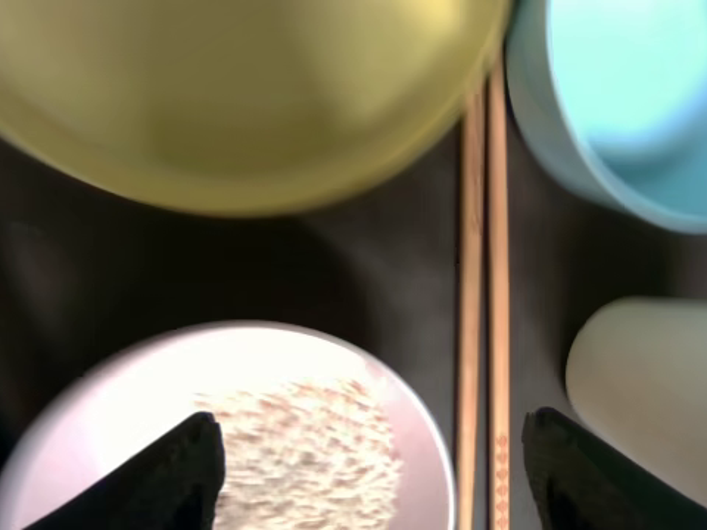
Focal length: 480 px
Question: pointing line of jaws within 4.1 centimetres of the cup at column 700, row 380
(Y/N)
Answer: N

